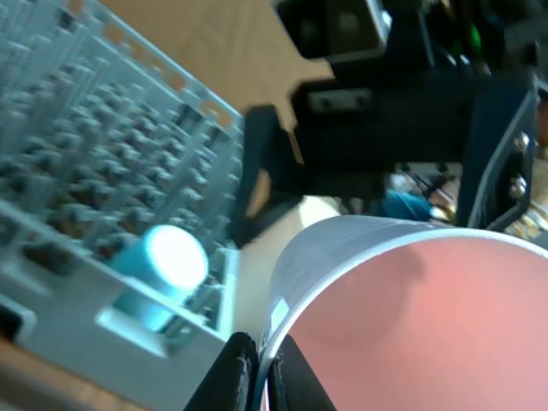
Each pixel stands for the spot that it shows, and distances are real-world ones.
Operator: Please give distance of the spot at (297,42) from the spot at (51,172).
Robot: 330 millimeters.
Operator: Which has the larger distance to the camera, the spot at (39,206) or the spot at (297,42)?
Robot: The spot at (39,206).
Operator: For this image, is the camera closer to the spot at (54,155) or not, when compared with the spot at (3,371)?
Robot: No.
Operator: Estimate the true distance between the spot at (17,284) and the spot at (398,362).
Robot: 247 millimeters.
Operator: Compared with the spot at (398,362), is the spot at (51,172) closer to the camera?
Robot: No.
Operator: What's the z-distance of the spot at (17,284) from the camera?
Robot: 271 millimeters.
